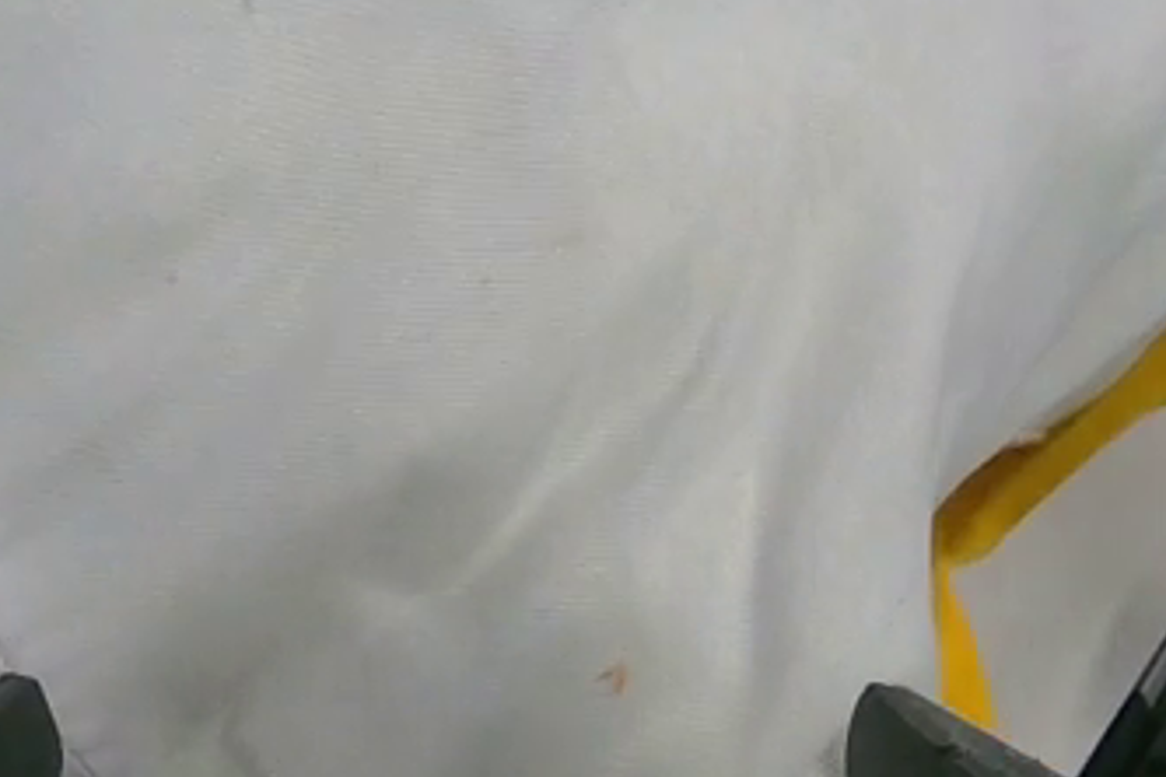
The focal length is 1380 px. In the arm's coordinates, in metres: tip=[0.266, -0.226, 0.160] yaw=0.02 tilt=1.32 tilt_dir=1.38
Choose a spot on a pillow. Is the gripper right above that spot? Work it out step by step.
Pillow: at (404, 295)
Spot straight below the gripper: (217, 774)
Offset right in the image: about -0.002 m
Offset up in the image: about 0.054 m
Image right, in the arm's axes = (cos(yaw), sin(yaw)) = (cos(0.02), sin(0.02)) = (1.000, 0.020)
Image up, in the arm's axes = (-sin(yaw), cos(yaw)) = (-0.020, 1.000)
Move = offset right * image right + offset up * image up = -0.002 * (1.000, 0.020) + 0.054 * (-0.020, 1.000) = (-0.003, 0.054) m
Target = tip + move = (0.266, -0.226) + (-0.003, 0.054) = (0.263, -0.172) m
Length of the move = sqrt((-0.003)^2 + 0.054^2) = 0.054 m
Lined up (within 0.02 m)? 0.054 >= 0.02, so no
